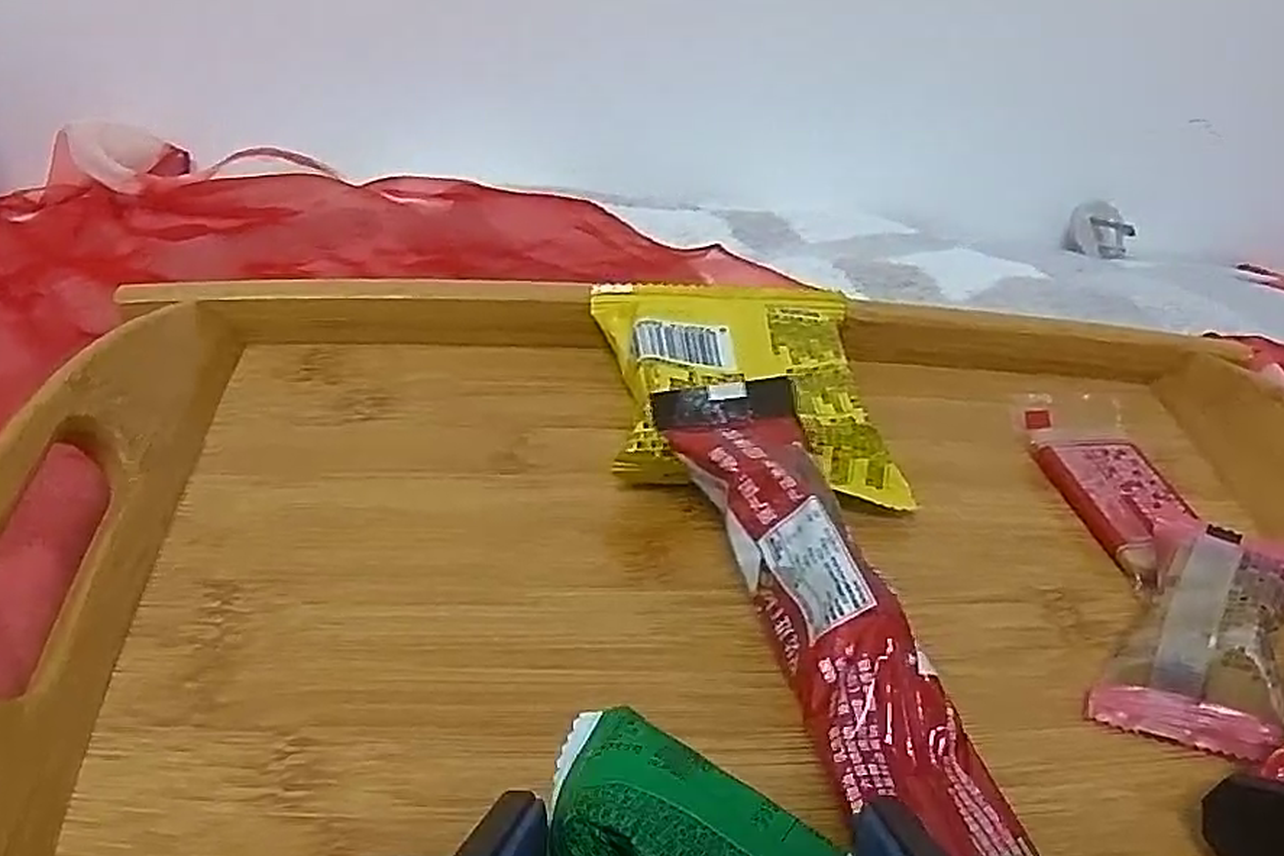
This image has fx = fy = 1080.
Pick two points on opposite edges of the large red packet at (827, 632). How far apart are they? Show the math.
Real span ≈ 2.6 cm
Edge pixels: (781, 657), (895, 597)
Span in pixels = √((895 - 781)² + (657 - 597)²) = 129 px
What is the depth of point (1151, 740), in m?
0.22
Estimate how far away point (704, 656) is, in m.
0.23
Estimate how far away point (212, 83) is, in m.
0.45
